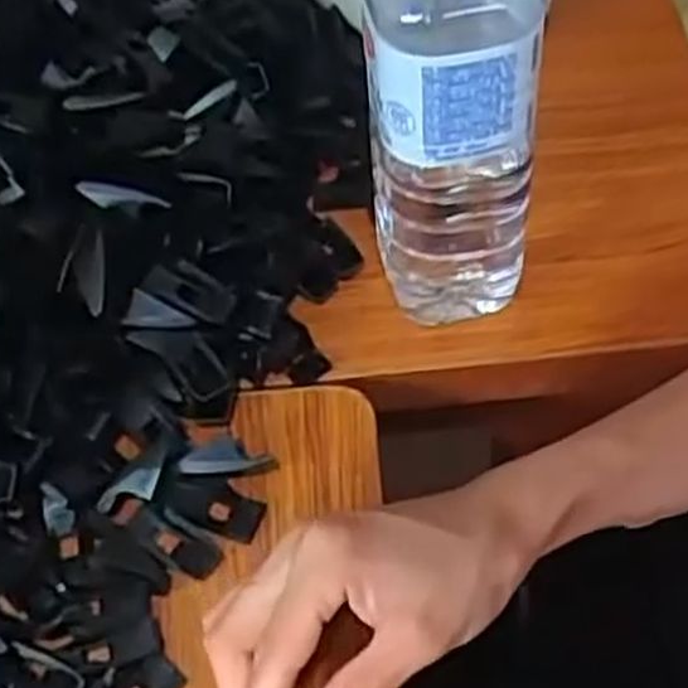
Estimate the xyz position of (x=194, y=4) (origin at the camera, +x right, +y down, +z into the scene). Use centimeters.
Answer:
(-7.4, -17.2, 53.3)

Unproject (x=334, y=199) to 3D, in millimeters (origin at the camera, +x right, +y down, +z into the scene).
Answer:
(-4, -72, 512)

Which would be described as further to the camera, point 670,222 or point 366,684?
point 670,222

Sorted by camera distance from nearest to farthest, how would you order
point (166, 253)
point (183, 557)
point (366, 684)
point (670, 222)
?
point (366, 684)
point (183, 557)
point (166, 253)
point (670, 222)

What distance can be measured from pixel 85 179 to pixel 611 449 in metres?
0.248

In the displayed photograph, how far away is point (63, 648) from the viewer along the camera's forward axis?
14.99 inches

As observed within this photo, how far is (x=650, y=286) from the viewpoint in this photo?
1.531ft

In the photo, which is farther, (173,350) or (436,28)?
(173,350)

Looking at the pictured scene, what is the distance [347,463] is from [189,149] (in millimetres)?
160

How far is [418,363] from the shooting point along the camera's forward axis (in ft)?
1.484

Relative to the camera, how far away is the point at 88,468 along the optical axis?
0.415 meters

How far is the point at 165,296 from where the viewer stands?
432 millimetres

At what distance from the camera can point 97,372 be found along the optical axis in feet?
1.390

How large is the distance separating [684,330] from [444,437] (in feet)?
0.490

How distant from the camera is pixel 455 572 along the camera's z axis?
0.328 m

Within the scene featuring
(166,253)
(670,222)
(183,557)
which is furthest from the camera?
(670,222)

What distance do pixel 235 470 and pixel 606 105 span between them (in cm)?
28.8

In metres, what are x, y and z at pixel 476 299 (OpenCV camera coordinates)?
(0.061, -0.020, 0.458)

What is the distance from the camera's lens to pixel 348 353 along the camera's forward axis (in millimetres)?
458

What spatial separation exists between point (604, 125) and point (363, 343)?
0.617 ft

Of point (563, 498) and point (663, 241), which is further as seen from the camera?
point (663, 241)

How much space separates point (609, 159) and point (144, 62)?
234 mm

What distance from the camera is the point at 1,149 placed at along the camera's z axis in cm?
43.9
